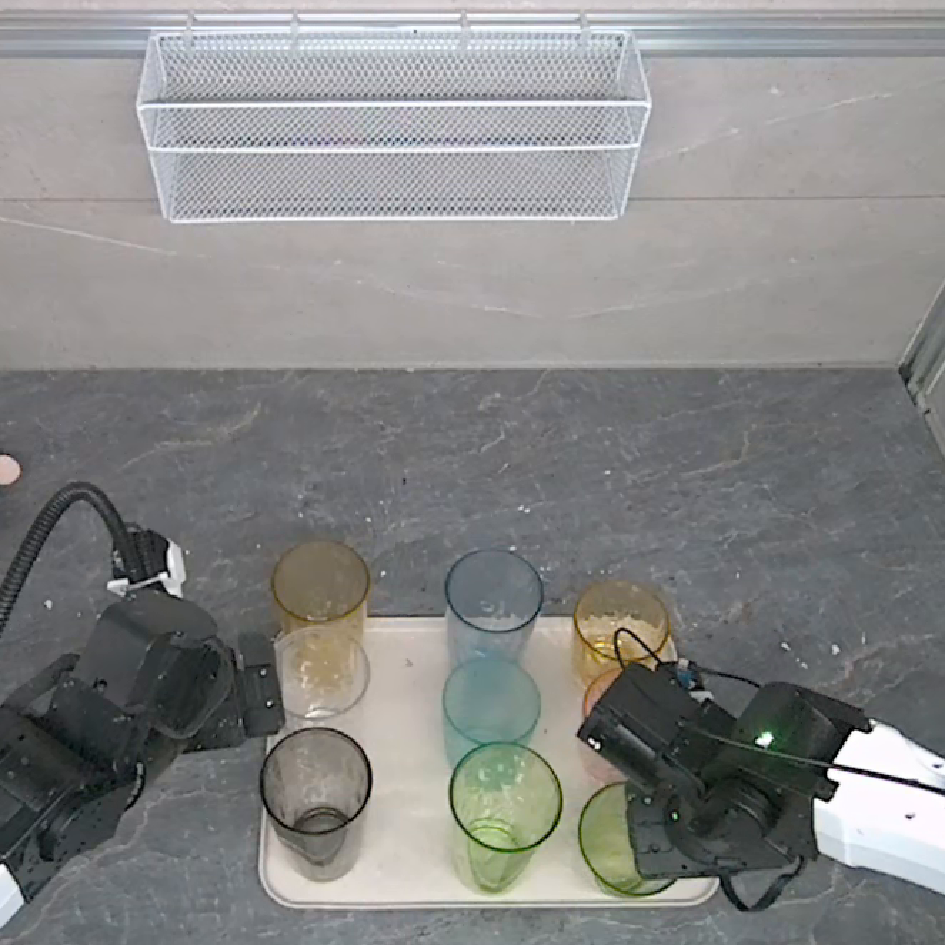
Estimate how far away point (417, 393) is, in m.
1.219
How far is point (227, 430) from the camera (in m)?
1.184
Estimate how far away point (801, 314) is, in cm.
121.3
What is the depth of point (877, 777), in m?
0.531
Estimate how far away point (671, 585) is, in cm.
105.2
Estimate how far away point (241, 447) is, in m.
1.170
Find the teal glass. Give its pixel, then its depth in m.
(483, 701), 0.963 m
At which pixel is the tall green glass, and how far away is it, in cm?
(493, 805), 76.2 cm
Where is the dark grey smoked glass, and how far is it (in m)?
(330, 770), 0.767 m
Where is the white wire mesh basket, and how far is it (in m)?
(547, 134), 0.905 m
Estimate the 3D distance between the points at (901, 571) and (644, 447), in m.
0.289
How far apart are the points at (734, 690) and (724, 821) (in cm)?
42.7
